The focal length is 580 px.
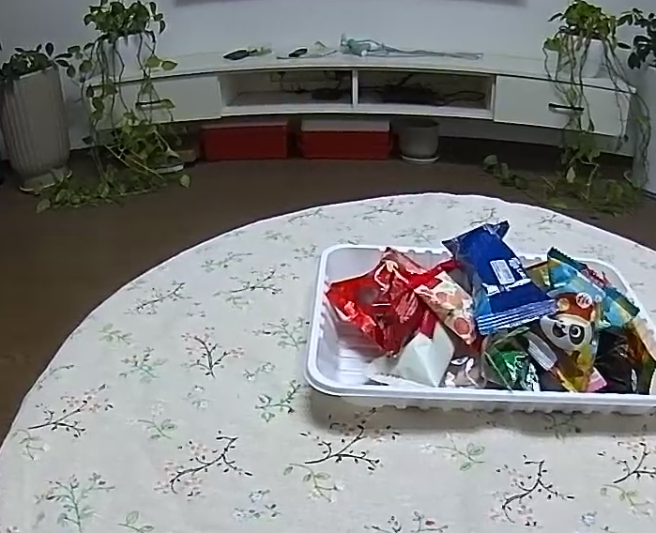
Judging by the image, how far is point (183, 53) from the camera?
2.195 meters

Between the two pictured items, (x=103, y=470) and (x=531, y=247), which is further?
(x=531, y=247)

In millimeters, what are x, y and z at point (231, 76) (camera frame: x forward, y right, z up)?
(2071, -352, 721)

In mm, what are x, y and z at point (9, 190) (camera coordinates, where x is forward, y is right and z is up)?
(2177, -1326, 374)

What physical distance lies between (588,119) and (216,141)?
4.510 ft

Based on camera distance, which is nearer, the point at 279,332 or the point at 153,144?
the point at 279,332

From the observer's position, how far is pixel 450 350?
36.4 cm

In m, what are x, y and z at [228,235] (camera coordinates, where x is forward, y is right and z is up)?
(0.570, -0.098, 0.033)

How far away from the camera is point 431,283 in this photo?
0.398 meters

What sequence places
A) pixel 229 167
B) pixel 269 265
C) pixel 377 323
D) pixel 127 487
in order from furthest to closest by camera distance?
1. pixel 229 167
2. pixel 269 265
3. pixel 377 323
4. pixel 127 487

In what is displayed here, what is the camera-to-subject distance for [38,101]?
197.6 centimetres

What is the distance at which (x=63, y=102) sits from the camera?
2087 mm

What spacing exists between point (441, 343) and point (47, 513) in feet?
0.854

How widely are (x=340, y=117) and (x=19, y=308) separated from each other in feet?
4.313

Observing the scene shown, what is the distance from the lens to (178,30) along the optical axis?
2161mm

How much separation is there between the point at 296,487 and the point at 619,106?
79.89 inches

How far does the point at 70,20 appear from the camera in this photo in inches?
81.54

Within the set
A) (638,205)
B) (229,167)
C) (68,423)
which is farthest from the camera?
(229,167)

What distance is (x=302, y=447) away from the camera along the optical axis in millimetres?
323

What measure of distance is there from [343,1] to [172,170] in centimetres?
92.6

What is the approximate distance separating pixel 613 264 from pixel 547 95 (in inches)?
61.68

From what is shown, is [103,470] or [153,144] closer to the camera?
[103,470]

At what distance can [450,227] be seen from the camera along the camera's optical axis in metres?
0.582
